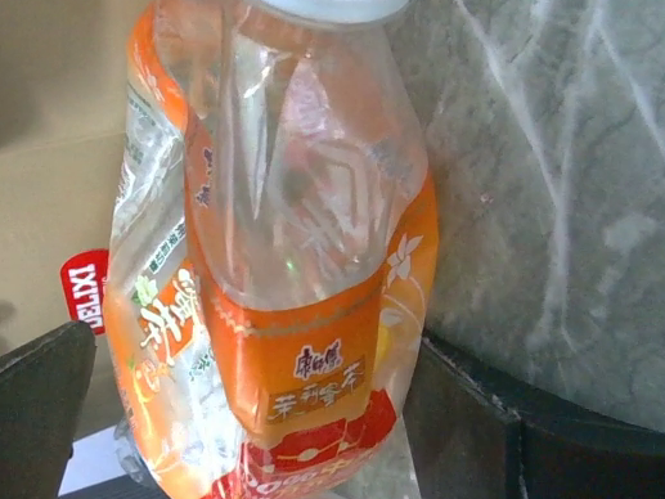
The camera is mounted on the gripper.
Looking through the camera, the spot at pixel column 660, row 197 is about 0.089 metres away.
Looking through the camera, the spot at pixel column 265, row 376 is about 0.095 metres away.
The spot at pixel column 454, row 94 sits 0.119 metres from the camera.
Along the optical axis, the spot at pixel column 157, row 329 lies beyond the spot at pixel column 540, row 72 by 0.071 metres.
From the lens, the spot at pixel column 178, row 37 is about 0.111 metres away.
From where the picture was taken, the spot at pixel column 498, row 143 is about 0.113 metres away.
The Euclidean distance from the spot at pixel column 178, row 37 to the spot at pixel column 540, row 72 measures 0.069 metres.
